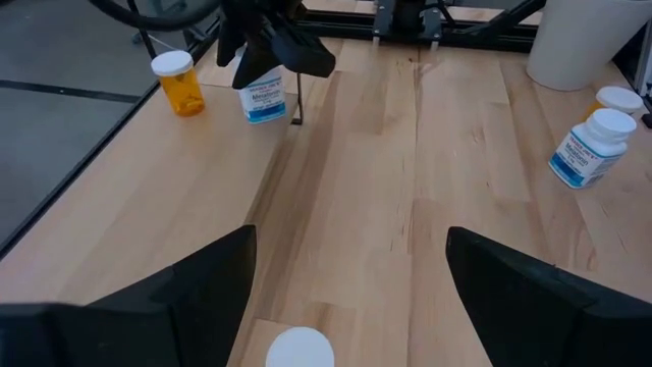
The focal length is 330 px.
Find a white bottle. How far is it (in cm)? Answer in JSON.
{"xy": [592, 148], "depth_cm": 35.1}
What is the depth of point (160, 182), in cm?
34.4
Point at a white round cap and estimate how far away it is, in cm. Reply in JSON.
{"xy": [300, 350], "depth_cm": 22.0}
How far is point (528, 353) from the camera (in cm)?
7.2
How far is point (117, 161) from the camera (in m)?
0.36
